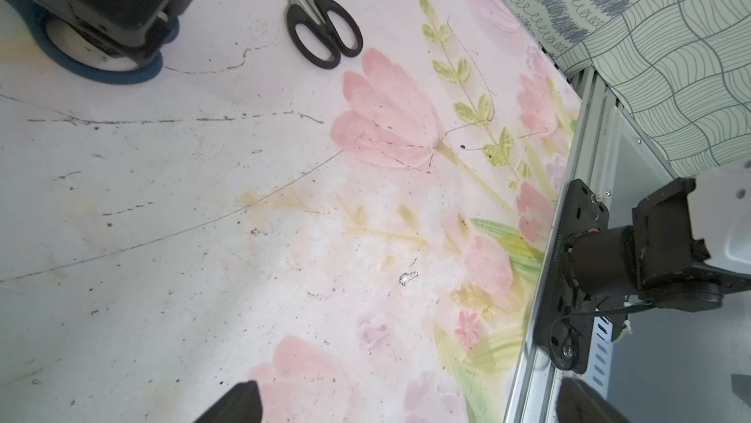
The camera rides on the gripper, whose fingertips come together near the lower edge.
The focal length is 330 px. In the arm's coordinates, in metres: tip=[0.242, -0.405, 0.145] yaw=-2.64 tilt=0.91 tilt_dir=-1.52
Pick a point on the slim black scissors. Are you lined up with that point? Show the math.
Slim black scissors: pixel (316, 21)
Spot straight below the gripper: (310, 365)
Error right in the picture: about -0.020 m
Error up in the picture: about 0.232 m
Picture right, in the arm's axes = (cos(yaw), sin(yaw)) = (cos(-2.64), sin(-2.64)) = (-0.877, -0.481)
Picture up, in the arm's axes = (-sin(yaw), cos(yaw)) = (0.481, -0.877)
Move = error right * picture right + error up * picture up = -0.020 * (-0.877, -0.481) + 0.232 * (0.481, -0.877) = (0.129, -0.194) m
Goal = tip + move = (0.242, -0.405) + (0.129, -0.194) = (0.371, -0.599) m
Distance to move = sqrt(0.129^2 + (-0.194)^2) = 0.233 m
Lined up (within 0.02 m)? 0.233 >= 0.02, so no
